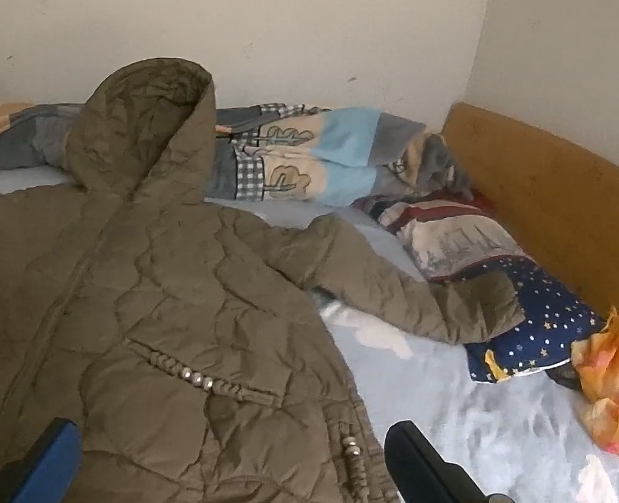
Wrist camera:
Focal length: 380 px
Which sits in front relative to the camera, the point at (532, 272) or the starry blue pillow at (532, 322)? Measured from the camera, the closer of the point at (532, 272) and the starry blue pillow at (532, 322) is the starry blue pillow at (532, 322).
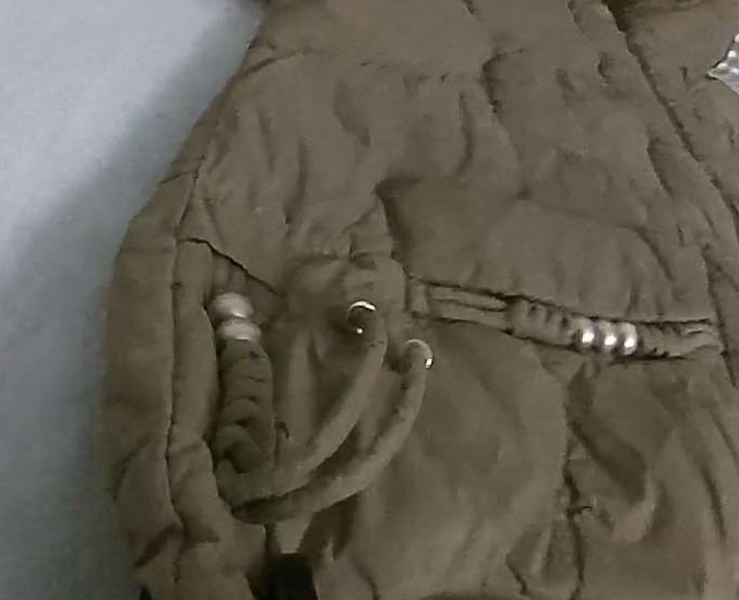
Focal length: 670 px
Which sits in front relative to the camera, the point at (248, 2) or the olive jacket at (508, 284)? Measured from the camera, the closer of the point at (248, 2) and the olive jacket at (508, 284) is the olive jacket at (508, 284).
